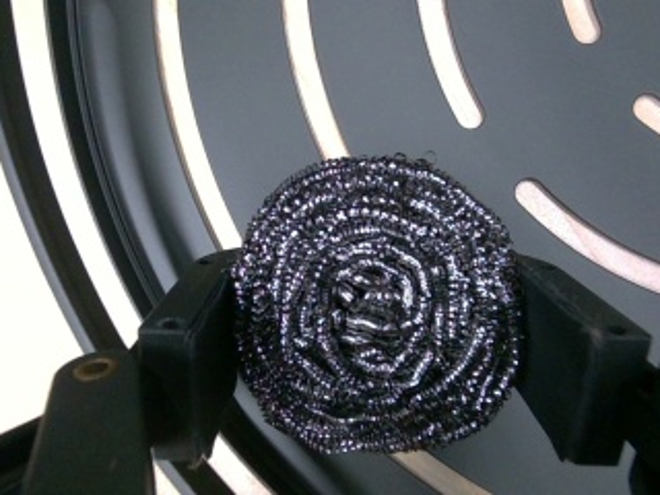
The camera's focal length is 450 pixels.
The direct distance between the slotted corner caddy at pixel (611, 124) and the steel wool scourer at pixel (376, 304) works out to one hundred four millimetres.
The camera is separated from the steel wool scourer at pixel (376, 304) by seventy-one millimetres.
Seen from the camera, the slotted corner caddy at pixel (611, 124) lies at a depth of one hundred twenty-nine millimetres.
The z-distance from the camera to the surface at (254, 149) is one hundred thirty-six millimetres.
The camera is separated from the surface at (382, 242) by seventy-two millimetres.
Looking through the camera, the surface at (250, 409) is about one hundred twenty-seven millimetres away.
